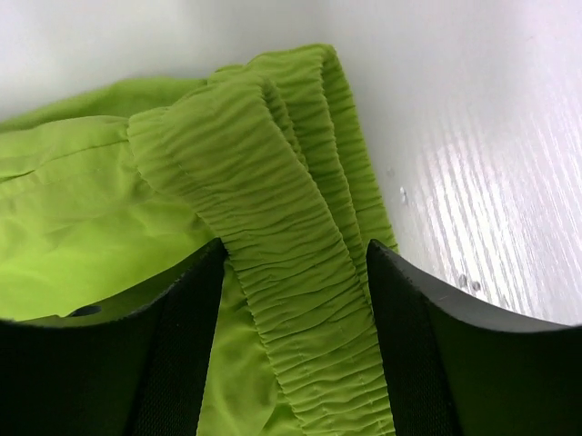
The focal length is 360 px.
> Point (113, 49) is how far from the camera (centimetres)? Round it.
16 centimetres
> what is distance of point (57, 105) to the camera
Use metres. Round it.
0.16 metres
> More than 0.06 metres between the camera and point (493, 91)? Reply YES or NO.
YES
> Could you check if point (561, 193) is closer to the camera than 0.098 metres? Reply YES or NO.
NO
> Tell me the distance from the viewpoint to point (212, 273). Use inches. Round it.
5 inches
